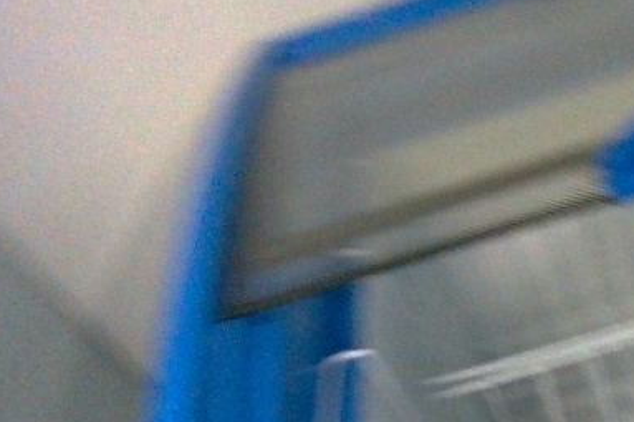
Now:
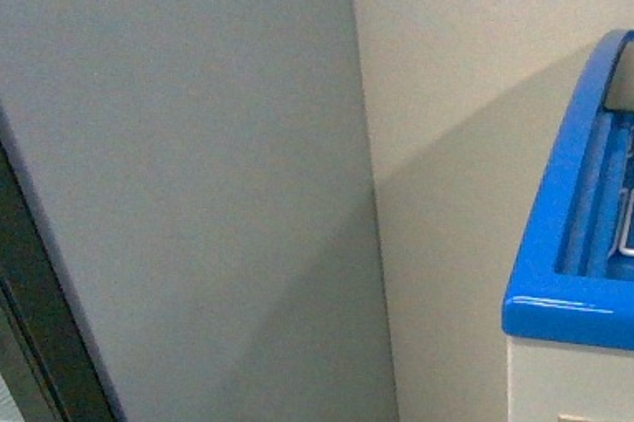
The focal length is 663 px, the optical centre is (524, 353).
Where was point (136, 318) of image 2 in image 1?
out of view
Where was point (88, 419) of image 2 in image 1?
out of view
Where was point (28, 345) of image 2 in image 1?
out of view
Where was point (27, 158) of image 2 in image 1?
out of view
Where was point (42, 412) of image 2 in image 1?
out of view
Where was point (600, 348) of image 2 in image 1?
out of view
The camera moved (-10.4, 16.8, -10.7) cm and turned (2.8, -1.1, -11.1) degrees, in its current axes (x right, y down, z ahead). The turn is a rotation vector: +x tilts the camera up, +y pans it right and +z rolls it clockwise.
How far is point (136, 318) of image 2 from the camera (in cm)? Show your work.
Match in image 1: out of view, so can't triangulate
Depth ≈ 51.3 cm
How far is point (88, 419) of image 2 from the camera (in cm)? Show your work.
Match in image 1: out of view, so can't triangulate
Depth ≈ 47.9 cm
